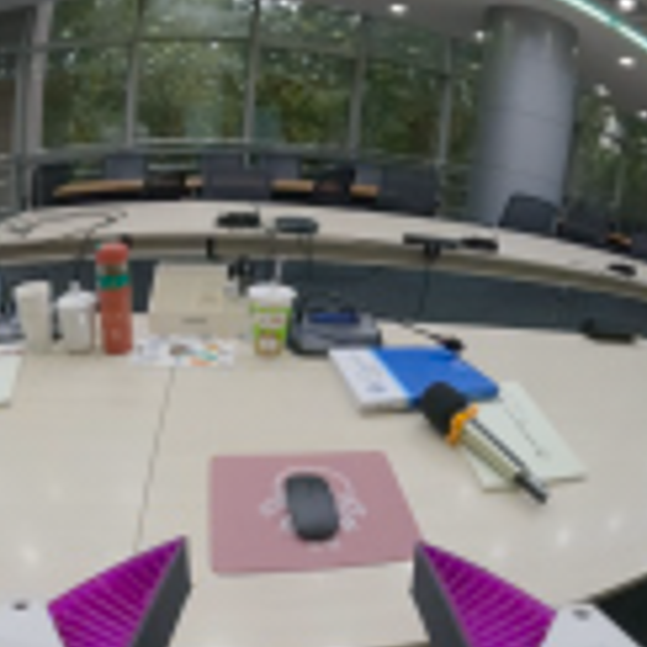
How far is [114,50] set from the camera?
4.385 metres

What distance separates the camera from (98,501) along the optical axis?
51.2cm

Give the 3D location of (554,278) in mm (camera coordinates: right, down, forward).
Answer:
(1297, -282, 2384)

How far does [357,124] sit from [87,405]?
18.426ft

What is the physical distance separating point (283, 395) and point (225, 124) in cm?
516.0

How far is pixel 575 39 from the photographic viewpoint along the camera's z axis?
11.705ft

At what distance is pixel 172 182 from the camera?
3073mm

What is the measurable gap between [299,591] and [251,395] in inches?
16.02

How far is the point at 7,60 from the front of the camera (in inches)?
152.47

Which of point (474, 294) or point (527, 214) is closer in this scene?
point (474, 294)

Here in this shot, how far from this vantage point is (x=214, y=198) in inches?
123.17

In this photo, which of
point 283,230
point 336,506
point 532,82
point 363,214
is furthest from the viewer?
point 532,82

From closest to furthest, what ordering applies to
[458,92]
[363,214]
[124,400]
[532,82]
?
[124,400] < [363,214] < [532,82] < [458,92]

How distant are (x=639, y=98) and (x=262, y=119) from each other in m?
5.599

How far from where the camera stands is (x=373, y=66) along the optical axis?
17.314 ft

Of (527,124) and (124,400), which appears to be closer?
(124,400)

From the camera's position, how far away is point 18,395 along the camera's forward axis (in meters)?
0.700

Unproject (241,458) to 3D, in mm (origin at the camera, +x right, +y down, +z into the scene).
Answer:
(-117, 191, 636)

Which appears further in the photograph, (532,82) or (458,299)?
(532,82)

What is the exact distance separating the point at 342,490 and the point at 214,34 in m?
5.642

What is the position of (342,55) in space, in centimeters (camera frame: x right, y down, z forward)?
(26.5, -338.8, 513.2)

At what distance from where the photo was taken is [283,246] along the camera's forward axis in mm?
2038

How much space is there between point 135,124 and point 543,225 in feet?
14.894
